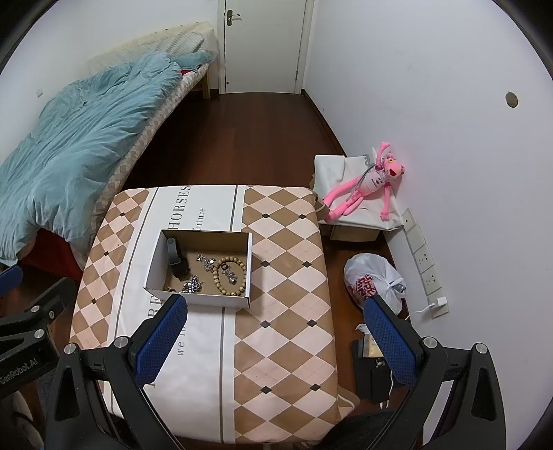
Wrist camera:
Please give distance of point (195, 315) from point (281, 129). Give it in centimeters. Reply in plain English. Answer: As the crow flies, point (195, 315) to point (281, 129) is 158.3 cm.
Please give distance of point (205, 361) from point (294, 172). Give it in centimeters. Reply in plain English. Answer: As the crow flies, point (205, 361) to point (294, 172) is 115.4 cm.
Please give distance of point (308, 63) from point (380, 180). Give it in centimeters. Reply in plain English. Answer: As the crow flies, point (308, 63) to point (380, 180) is 188.1 cm.
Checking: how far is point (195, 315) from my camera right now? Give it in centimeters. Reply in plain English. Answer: Looking through the camera, point (195, 315) is about 35.5 cm away.
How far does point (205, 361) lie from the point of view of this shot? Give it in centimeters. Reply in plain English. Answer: Point (205, 361) appears at a camera distance of 30.9 cm.
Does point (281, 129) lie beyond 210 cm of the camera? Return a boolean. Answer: False
